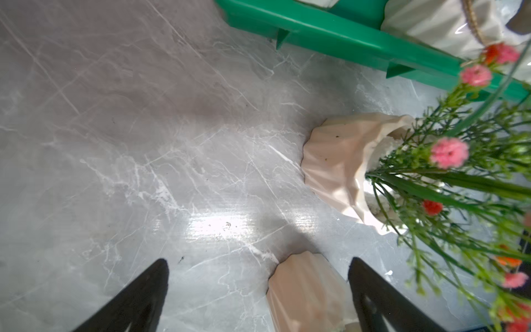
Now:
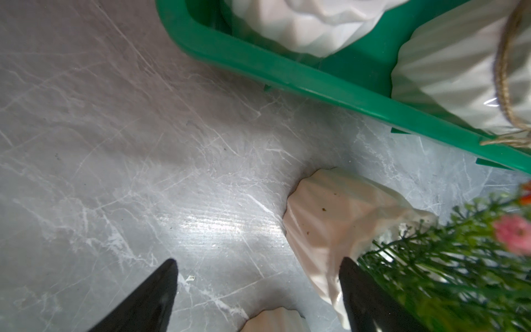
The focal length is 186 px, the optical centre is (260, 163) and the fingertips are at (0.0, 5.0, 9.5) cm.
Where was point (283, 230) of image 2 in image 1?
[302, 176]
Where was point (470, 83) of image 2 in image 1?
[445, 16]
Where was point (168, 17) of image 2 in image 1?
out of view
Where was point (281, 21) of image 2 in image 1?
out of view
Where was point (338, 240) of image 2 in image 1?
[352, 151]
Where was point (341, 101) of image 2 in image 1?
[343, 36]
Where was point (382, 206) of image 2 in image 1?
[385, 120]
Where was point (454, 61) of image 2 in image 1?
[429, 1]
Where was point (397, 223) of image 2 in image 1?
[398, 124]
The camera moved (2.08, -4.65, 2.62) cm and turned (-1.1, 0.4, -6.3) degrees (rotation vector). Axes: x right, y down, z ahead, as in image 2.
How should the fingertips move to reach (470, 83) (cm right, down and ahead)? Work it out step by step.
Match in image 1: (445, 16)
Lens distortion: small, but non-square pixels can throw off triangulation
Depth by eye ≈ 11.8 cm
Right of the camera ≈ 13.4 cm
Down from the camera ≈ -4.7 cm
Offset = (right, down, depth) - fingertips = (13.4, -4.7, 11.8) - (0.0, 5.0, 9.5) = (13.4, -9.7, 2.3) cm
Between the fingers? no
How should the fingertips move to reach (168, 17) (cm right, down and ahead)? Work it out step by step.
Match in image 1: out of view, so can't triangulate
Depth by eye ≈ 7.6 cm
Right of the camera ≈ -3.8 cm
Down from the camera ≈ -5.6 cm
Offset = (right, down, depth) - fingertips = (-3.8, -5.6, 7.6) - (0.0, 5.0, 9.5) = (-3.8, -10.6, -1.9) cm
Between the fingers? no
